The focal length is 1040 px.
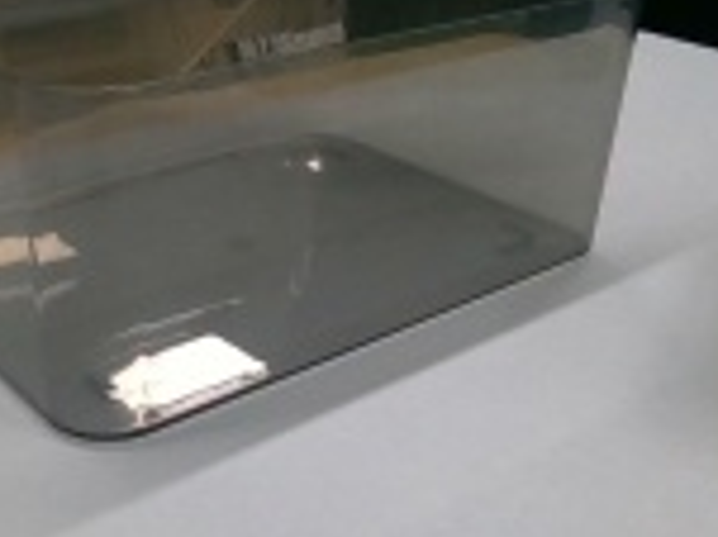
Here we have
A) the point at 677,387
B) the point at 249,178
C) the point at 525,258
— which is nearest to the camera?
the point at 249,178

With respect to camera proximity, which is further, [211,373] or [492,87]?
[492,87]

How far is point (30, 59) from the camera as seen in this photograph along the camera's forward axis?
1.279ft

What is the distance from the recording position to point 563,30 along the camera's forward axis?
0.33m

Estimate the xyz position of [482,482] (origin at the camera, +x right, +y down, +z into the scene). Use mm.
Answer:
(31, 56, 271)

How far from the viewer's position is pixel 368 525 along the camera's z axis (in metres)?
0.25

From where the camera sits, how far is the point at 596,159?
0.38 m

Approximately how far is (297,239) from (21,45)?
0.17 metres

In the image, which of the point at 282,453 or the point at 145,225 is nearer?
the point at 145,225

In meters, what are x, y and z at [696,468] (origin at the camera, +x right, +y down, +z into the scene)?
(0.088, 0.053, 0.282)

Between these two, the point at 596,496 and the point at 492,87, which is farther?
the point at 492,87

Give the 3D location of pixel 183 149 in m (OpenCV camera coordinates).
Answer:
(-0.043, -0.029, 0.248)

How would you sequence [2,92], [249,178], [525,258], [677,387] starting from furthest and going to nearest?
[525,258], [677,387], [249,178], [2,92]

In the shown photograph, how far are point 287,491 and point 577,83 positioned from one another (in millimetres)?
172

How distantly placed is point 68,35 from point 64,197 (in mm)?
183

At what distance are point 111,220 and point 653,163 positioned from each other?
0.32 metres

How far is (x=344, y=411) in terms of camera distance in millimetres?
294

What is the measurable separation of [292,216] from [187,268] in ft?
0.11

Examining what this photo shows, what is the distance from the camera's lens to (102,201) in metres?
0.24

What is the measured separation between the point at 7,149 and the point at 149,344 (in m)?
0.06

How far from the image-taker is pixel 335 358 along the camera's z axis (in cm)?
31.9

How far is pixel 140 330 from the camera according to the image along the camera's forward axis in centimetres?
26.1

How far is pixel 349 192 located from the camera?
0.961 feet
